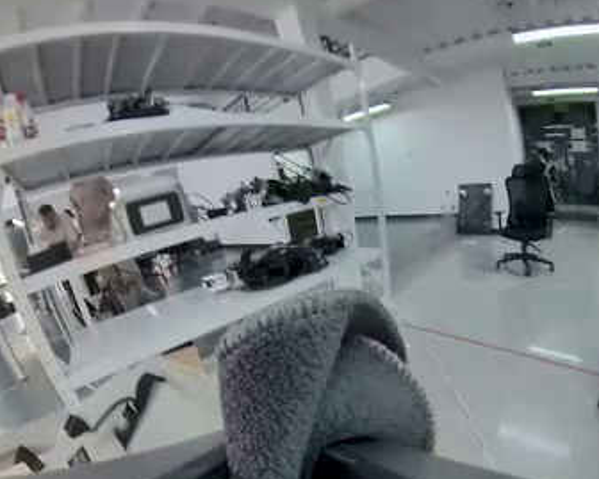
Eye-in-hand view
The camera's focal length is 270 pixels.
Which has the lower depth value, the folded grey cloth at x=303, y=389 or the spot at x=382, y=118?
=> the folded grey cloth at x=303, y=389
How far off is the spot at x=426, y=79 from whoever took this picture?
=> approx. 414 cm
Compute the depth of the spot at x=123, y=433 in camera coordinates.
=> approx. 23 cm
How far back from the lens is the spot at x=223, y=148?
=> approx. 165 cm
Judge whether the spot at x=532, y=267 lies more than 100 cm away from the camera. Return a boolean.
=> true
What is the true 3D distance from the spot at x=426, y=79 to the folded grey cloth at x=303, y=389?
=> approx. 534 cm
